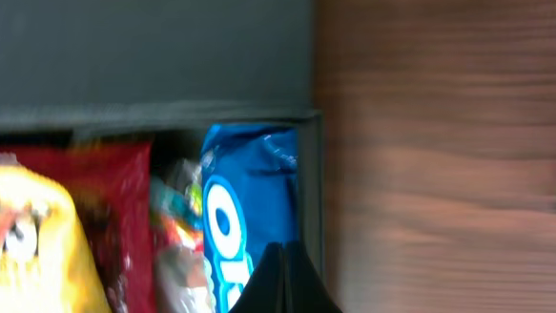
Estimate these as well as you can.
- What is the range offset of pixel (10, 45) behind pixel (40, 305)?
- 1.3 inches
- What is the range offset of pixel (488, 25) behind pixel (292, 296)?
- 3.2 inches
- What is the range offset of pixel (49, 28) behind pixel (61, 281)?
- 1.3 inches
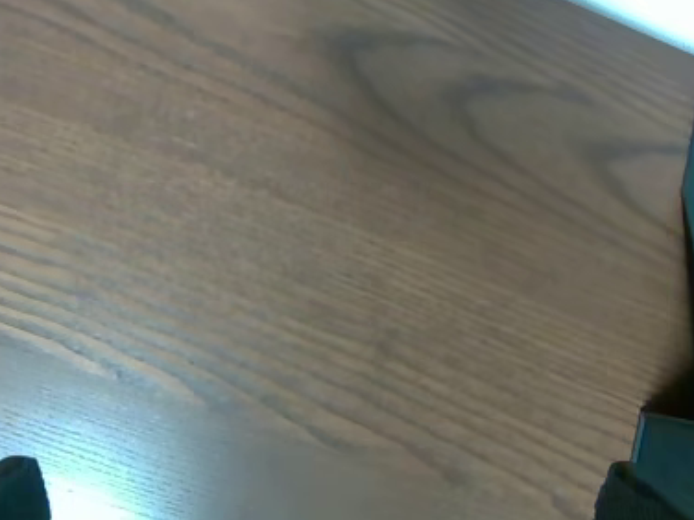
- What is the range offset of pixel (552, 142) behind pixel (246, 382)?
- 2.3 inches
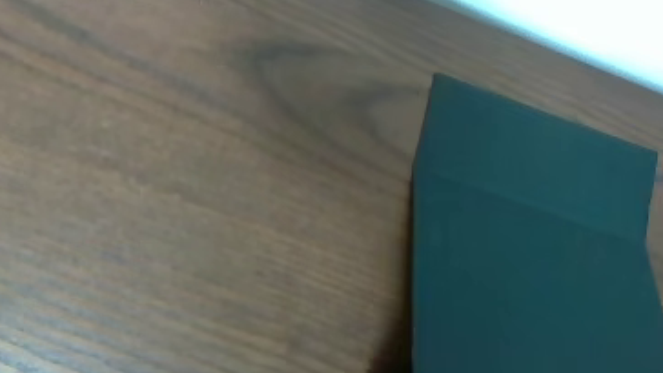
- What is the range offset of pixel (652, 162) behind pixel (146, 273)?
- 5.4 inches
